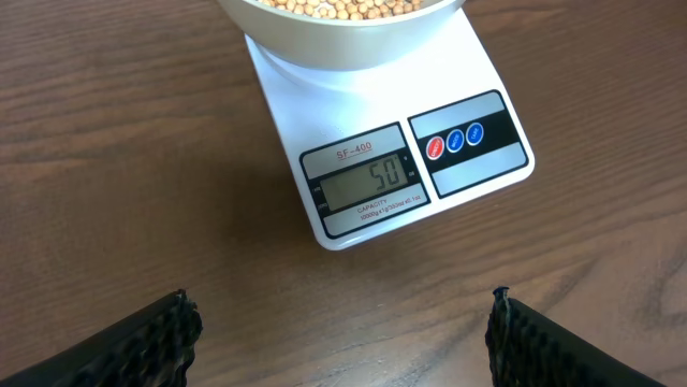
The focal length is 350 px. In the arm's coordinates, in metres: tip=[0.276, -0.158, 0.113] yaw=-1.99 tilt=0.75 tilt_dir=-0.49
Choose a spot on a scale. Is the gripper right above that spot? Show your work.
Scale: at (402, 134)
Going straight down, the gripper lands at: (331, 308)
Gap right in the image ≈ 0.043 m
Gap up in the image ≈ 0.106 m
Image right, in the arm's axes = (cos(yaw), sin(yaw)) = (cos(-1.99), sin(-1.99)) = (-0.407, -0.913)
Image up, in the arm's axes = (-sin(yaw), cos(yaw)) = (0.913, -0.407)
Move = gap right × image right + gap up × image up = 0.043 × (-0.407, -0.913) + 0.106 × (0.913, -0.407) = (0.079, -0.082) m
New position = tip + move = (0.276, -0.158) + (0.079, -0.082) = (0.355, -0.240) m
Distance to move = √(0.079² + (-0.082)²) = 0.114 m
Lined up (within 0.02 m)? 0.114 ≥ 0.02, so no
